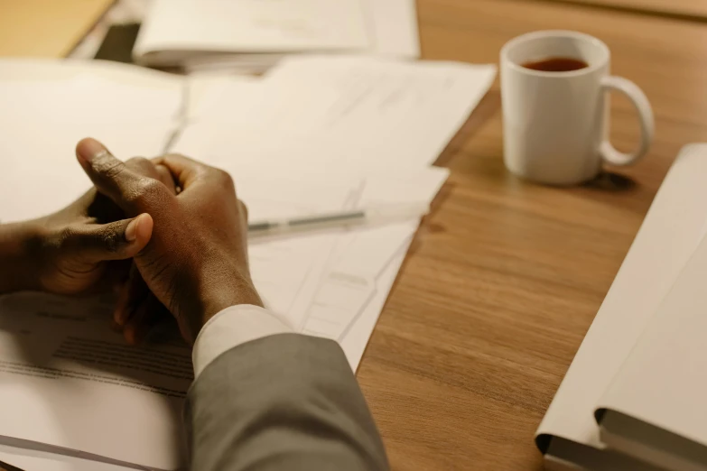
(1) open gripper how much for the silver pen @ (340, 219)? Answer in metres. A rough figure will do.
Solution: 0.01 meters
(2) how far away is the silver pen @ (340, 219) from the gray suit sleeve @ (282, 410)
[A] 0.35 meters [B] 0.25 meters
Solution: [B] 0.25 meters
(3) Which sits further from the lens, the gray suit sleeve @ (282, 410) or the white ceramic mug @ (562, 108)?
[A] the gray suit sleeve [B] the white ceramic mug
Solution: [B] the white ceramic mug
